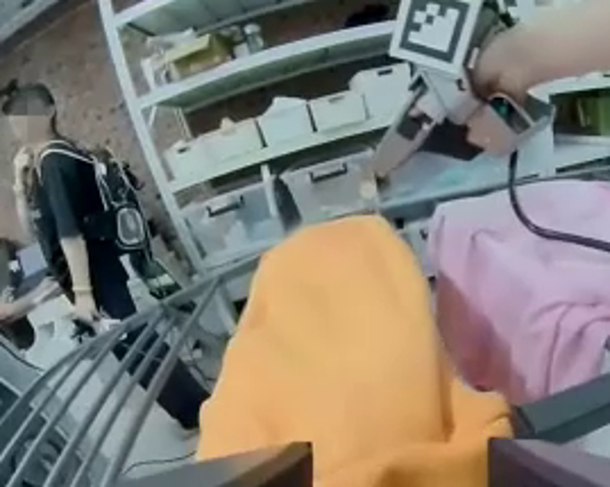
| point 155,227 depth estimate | 8 feet |
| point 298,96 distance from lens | 7 feet |
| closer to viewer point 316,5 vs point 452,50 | point 452,50 |
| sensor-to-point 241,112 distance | 7 feet |
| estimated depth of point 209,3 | 5 feet |
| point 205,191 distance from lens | 7 feet |
